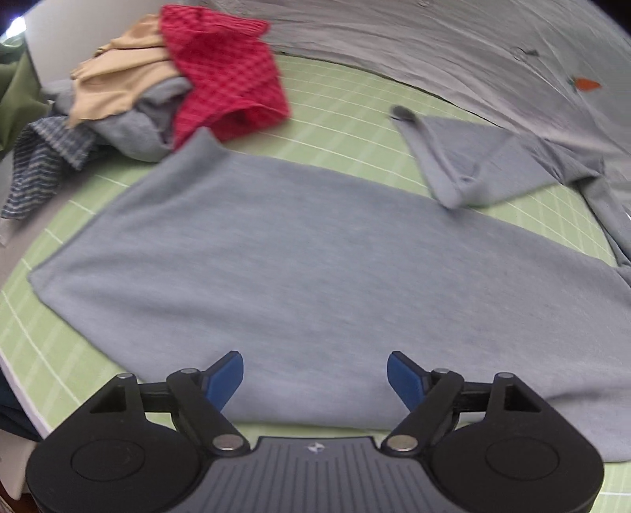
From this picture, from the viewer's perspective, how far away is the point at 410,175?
0.922 feet

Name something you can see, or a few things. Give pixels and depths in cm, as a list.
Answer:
- grey garment [299,253]: 21.9 cm

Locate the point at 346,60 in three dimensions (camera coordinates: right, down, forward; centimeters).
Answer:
(5.7, -43.1, 45.2)

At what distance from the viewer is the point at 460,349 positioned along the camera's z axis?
0.187m

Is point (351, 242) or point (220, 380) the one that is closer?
point (220, 380)

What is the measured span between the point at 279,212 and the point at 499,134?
1.339 feet

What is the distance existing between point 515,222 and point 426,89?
326 mm

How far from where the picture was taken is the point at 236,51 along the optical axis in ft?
0.947

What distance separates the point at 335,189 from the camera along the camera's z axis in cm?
25.9

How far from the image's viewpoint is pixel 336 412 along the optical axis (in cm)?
15.7

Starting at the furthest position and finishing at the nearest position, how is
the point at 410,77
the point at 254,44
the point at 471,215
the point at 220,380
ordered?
the point at 410,77 → the point at 254,44 → the point at 471,215 → the point at 220,380

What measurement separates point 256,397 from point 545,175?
48.8 cm

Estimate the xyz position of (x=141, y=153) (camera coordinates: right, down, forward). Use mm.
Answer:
(-194, -144, 263)

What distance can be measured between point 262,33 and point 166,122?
233 mm

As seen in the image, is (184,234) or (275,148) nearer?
(184,234)

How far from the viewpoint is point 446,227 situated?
24.6 cm

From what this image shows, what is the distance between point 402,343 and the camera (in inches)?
7.37

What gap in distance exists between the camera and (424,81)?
0.422 meters
